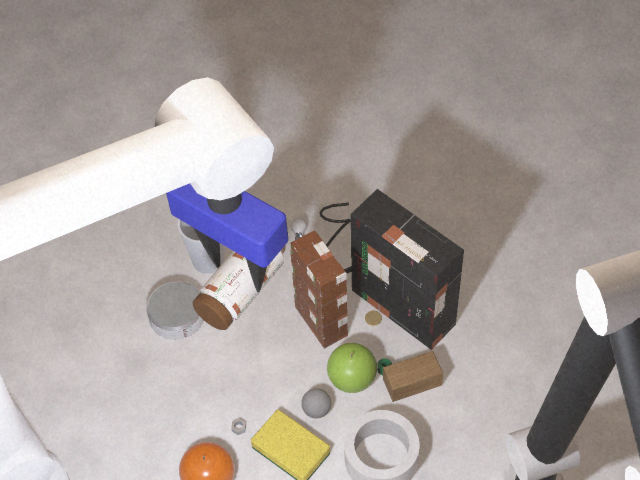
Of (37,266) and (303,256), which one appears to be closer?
(303,256)

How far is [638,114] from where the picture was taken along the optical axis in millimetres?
2241

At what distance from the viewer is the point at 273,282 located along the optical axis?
6.839 feet

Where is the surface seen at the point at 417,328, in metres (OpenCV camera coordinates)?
(0.142, 0.129, 1.996)

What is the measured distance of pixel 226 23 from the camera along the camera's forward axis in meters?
2.375

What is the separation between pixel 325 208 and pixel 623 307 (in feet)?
3.034

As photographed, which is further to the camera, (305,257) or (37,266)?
(37,266)

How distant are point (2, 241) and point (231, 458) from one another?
59.5cm

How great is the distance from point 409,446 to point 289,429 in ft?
0.565

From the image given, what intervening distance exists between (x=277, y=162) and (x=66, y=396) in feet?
1.683

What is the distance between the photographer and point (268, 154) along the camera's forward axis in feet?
5.123

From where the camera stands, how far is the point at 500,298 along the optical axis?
6.751ft

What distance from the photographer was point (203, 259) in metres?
2.053

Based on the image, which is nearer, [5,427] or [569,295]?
[5,427]

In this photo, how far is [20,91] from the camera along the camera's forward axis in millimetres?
2305

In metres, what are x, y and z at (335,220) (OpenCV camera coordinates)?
(0.024, -0.031, 2.138)

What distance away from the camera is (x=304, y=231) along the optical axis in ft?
6.953

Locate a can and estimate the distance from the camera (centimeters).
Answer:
[173, 310], 202.2 centimeters
